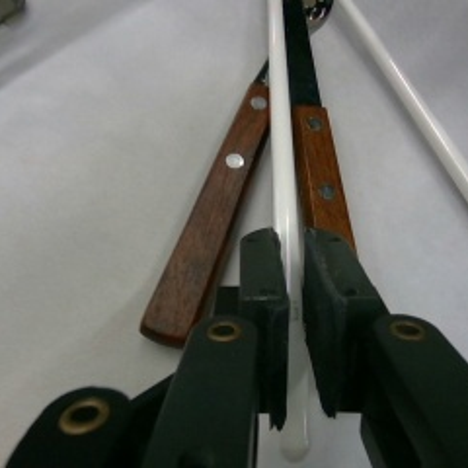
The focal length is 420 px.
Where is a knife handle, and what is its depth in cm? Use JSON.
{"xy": [178, 303], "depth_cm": 12.0}
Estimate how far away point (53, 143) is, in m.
0.150
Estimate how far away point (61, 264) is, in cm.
13.2
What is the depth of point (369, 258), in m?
0.141
